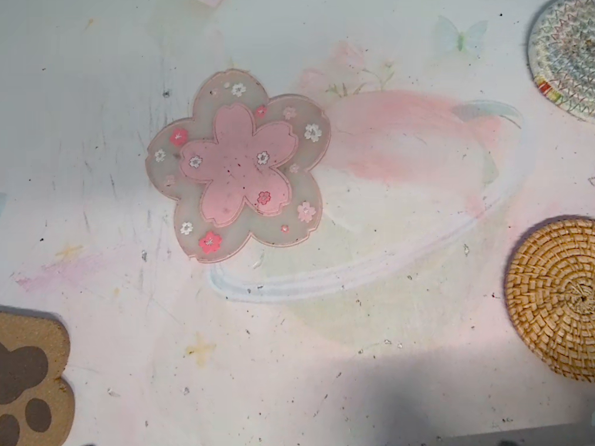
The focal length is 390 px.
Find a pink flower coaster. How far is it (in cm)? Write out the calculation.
Position in the image: (232, 159)
Endpoints: (151, 181), (328, 142)
Span in the image = √((328 − 151)² + (181 − 142)²) = 181 px
Physical span ≈ 14.9 cm
Depth = focal length × physical span / span in the image = 390 × 14.9 / 181 = 32.1 cm
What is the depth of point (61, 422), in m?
0.298
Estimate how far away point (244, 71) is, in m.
0.342
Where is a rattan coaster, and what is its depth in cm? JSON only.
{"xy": [584, 286], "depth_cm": 28.5}
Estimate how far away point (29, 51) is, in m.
0.367
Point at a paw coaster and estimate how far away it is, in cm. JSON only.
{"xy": [0, 399], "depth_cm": 30.6}
